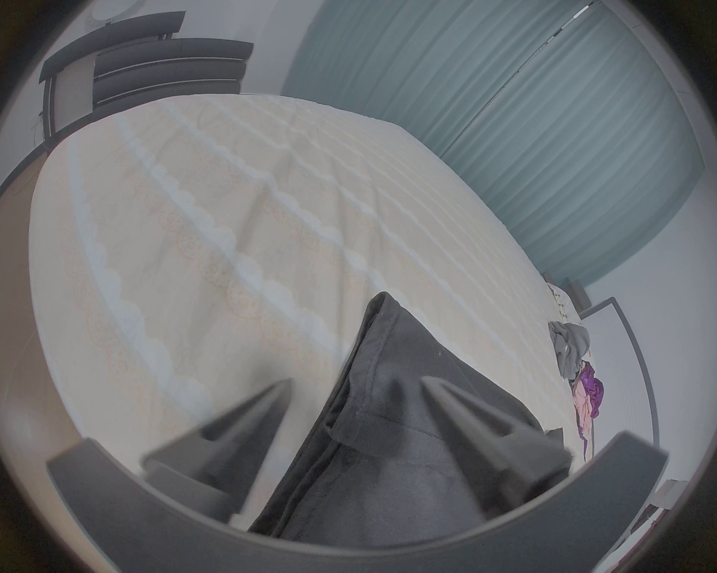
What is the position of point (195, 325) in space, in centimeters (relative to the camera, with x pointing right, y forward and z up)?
(-9.0, 8.7, -2.1)

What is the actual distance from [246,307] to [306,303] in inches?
1.54

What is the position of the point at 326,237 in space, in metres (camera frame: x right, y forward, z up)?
(-0.027, 0.169, 0.044)

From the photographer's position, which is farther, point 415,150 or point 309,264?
point 415,150

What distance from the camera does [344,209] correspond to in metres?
0.205

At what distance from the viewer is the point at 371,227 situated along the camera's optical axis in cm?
21.1

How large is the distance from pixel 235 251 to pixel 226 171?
0.101m

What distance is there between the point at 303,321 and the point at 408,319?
0.276 feet

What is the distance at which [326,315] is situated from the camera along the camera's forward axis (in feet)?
0.437

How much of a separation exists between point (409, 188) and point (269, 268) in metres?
0.326

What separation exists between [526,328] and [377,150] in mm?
534

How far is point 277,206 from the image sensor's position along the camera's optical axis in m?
0.157

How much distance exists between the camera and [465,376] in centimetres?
15.5

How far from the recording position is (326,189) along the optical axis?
0.207 metres

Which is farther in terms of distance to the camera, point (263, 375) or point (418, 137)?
point (418, 137)

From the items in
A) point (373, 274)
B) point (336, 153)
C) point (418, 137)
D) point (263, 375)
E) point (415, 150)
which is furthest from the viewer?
point (418, 137)

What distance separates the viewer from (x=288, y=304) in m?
0.123

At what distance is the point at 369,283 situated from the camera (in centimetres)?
16.8

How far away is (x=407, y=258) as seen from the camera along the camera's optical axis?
0.219 meters

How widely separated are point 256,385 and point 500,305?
1.269 ft

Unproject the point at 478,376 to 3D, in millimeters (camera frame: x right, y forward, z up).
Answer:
(122, 164, -91)

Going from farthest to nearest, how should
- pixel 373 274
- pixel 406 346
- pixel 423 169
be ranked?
pixel 423 169 > pixel 373 274 > pixel 406 346

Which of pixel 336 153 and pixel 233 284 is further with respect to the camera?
pixel 336 153
